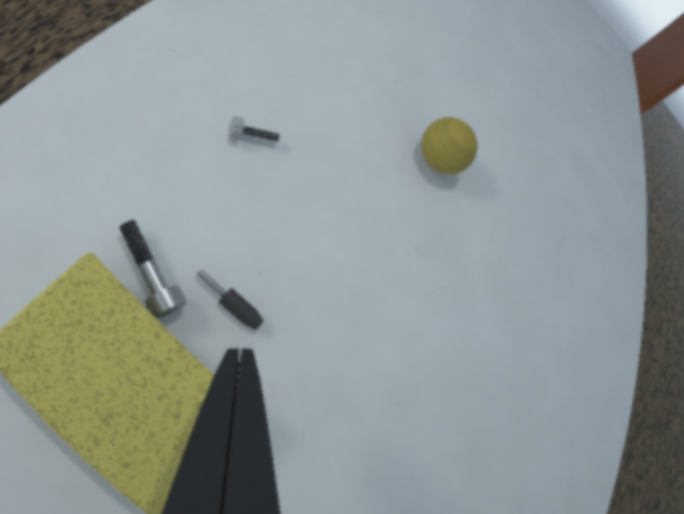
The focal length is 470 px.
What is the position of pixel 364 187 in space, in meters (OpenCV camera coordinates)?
(0.015, -0.046, 0.311)

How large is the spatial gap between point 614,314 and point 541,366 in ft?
0.477

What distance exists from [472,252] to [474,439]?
134 millimetres

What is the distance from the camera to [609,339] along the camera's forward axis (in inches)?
15.96

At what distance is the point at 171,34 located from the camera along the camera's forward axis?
276 mm

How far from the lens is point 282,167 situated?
0.285 m

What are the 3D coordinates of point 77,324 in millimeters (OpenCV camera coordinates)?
(-109, 30, 174)

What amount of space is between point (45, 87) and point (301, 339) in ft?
0.682

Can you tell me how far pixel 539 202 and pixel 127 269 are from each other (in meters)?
0.353

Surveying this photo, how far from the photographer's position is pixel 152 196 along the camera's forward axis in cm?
23.7

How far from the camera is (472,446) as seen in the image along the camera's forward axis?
0.946 ft

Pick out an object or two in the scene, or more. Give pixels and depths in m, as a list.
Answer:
- sponge [105, 379]: 0.173 m
- plug [234, 302]: 0.232 m
- ball [449, 146]: 0.316 m
- bolt [152, 274]: 0.211 m

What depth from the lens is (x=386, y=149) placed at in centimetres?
33.4

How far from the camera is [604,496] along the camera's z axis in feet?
1.122

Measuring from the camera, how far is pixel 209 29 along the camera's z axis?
0.293 metres
